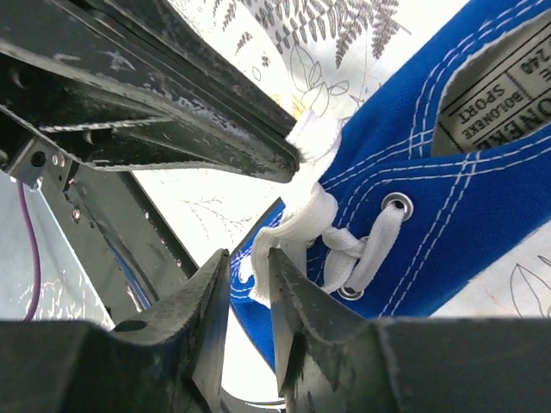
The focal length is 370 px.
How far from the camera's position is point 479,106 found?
0.444 ft

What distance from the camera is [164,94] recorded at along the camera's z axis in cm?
8.9

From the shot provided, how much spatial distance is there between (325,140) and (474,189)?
0.043 metres

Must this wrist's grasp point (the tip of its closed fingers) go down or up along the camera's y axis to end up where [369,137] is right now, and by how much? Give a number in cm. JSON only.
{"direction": "up", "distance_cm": 4.3}

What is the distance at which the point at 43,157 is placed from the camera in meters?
0.131

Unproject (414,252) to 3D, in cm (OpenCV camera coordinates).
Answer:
(4.3, 1.4, 11.7)

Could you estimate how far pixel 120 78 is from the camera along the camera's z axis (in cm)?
8.5

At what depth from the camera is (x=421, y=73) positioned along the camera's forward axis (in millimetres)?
108

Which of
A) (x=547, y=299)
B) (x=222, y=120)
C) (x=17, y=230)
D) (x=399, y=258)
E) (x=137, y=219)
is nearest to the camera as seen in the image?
(x=222, y=120)

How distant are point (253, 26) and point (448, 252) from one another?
0.161 m

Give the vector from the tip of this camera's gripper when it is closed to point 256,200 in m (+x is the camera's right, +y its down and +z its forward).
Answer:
(-0.001, -0.023, 0.072)

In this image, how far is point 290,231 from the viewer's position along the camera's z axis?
4.95 inches

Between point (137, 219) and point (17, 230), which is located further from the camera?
point (17, 230)

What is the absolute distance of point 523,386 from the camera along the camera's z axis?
0.032 meters

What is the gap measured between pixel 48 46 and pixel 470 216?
0.115 m

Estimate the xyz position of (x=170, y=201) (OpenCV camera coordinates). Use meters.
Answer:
(-0.077, -0.003, 0.268)

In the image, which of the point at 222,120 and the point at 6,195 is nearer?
the point at 222,120

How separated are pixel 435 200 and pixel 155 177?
0.216 m

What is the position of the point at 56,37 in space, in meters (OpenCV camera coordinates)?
(-0.049, -0.038, 0.080)

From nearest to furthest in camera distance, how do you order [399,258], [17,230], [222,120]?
[222,120] < [399,258] < [17,230]

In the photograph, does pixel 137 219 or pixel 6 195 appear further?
pixel 6 195

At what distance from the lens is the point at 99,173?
0.322 metres

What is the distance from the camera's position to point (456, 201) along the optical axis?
108 millimetres

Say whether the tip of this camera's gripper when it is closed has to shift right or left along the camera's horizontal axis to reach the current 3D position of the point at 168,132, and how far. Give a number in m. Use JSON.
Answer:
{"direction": "left", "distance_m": 0.022}

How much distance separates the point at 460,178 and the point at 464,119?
0.044 metres

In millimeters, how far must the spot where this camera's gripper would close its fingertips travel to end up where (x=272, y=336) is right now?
46

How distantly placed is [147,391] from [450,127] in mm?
135
